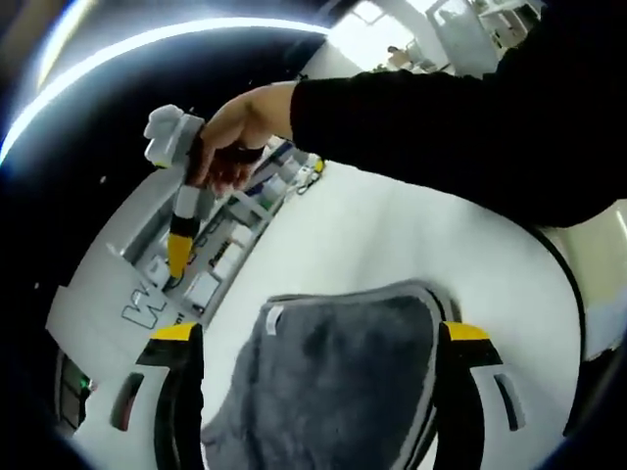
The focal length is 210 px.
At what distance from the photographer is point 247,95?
18.7 centimetres

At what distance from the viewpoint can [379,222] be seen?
285 mm

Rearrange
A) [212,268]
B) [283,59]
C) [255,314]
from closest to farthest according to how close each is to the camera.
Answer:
[255,314] → [212,268] → [283,59]

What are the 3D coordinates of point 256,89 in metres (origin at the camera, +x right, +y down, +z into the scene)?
(-0.068, -0.163, 0.186)

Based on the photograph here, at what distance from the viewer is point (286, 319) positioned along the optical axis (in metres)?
0.275

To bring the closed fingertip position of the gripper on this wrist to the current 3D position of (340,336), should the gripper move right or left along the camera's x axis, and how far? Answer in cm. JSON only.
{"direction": "right", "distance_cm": 2.5}

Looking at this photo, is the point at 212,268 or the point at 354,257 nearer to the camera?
the point at 354,257

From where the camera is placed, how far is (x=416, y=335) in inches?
4.85

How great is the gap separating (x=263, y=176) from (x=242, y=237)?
1.512m

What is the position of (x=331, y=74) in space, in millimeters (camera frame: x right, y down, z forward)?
(396, -4245, 4355)

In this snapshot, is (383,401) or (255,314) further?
(255,314)

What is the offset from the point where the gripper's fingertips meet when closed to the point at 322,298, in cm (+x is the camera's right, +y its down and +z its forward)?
(1.0, 2.7, 11.9)

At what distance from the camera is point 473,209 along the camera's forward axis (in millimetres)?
157

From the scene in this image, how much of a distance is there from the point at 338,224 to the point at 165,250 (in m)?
2.069

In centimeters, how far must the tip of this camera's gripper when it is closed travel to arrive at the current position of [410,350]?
7.6

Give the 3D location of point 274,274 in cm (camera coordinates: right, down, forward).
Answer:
(-10.9, 10.6, 52.3)

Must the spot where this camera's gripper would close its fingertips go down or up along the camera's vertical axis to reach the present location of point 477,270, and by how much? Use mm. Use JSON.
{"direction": "up", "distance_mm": 22}

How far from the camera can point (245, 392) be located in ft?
0.693

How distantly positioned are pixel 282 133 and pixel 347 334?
210 millimetres

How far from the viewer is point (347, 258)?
0.971ft

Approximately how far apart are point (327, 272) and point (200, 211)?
202 millimetres

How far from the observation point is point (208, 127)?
0.184 meters

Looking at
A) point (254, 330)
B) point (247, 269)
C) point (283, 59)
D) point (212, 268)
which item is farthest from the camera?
point (283, 59)

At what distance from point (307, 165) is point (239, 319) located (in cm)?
82.8

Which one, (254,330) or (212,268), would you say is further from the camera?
(212,268)

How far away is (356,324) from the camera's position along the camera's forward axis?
6.86 inches

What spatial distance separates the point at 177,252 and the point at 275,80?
5.559 metres
